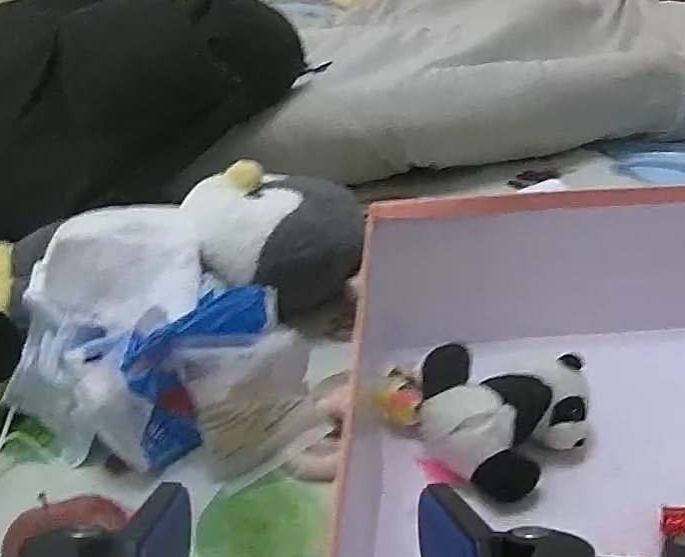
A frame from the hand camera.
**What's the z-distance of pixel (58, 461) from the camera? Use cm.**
48.1 cm

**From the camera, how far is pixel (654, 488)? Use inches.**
15.8 in

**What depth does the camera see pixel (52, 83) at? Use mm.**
731 mm

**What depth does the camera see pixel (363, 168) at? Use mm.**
794 mm

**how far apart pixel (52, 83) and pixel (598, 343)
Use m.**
0.594 m

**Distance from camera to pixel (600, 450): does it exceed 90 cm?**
no

